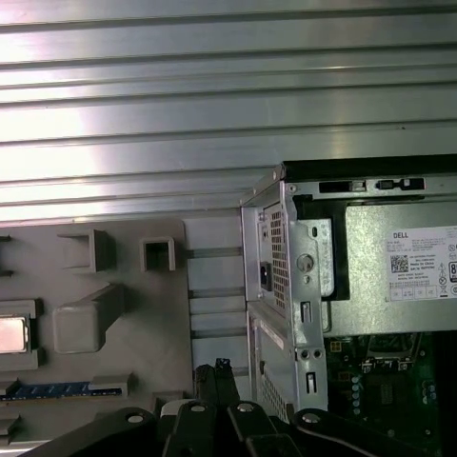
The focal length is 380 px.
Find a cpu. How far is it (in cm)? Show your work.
Location: (9, 333)
Edges: (9, 316), (9, 352)
Size in pixels = 352 - 316 = 36 px
Physical size ~ 3.4 cm
Depth = focal length * physical size / size in pixels = 380 * 3.4 / 36 = 35.9 cm
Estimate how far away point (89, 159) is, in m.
0.380
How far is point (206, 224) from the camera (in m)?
0.380
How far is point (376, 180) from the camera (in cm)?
21.3
